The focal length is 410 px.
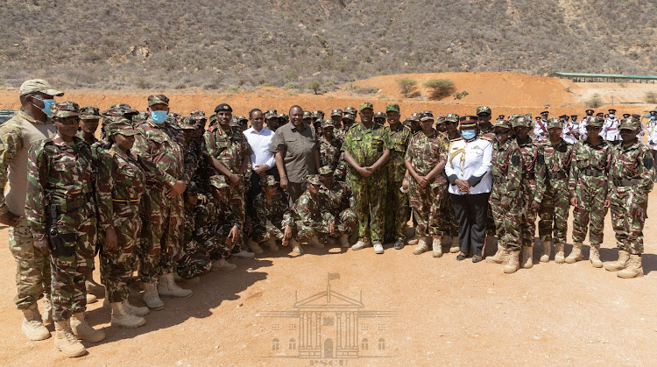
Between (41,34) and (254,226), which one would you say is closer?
(254,226)

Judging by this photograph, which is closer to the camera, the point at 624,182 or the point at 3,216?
the point at 3,216

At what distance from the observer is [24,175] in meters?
3.88

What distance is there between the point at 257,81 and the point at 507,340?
2798cm

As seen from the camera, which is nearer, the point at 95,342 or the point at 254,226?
the point at 95,342

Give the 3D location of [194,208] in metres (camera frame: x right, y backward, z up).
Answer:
(-1.69, -5.25, -0.31)

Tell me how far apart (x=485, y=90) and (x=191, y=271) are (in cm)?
2844

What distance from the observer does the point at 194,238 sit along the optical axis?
5320mm

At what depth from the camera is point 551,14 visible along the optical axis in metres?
45.8

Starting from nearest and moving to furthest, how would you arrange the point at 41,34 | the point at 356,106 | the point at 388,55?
1. the point at 356,106
2. the point at 41,34
3. the point at 388,55

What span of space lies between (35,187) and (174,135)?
1.54 metres

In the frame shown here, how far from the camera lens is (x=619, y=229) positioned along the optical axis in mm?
5137

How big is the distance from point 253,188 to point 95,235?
9.40 ft

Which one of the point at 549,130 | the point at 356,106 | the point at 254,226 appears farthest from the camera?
the point at 356,106

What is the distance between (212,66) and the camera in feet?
105

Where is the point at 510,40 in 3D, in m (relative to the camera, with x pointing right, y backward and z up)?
(18.05, -41.09, 14.18)

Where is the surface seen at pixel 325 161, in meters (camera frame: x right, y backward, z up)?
(-0.05, -6.84, 0.36)

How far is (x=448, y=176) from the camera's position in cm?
561

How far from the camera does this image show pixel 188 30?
36.0 metres

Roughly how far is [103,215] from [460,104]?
24.3 m

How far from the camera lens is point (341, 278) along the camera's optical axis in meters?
5.34

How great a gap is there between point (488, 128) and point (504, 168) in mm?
1290

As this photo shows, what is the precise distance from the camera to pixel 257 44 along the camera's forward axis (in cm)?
3609
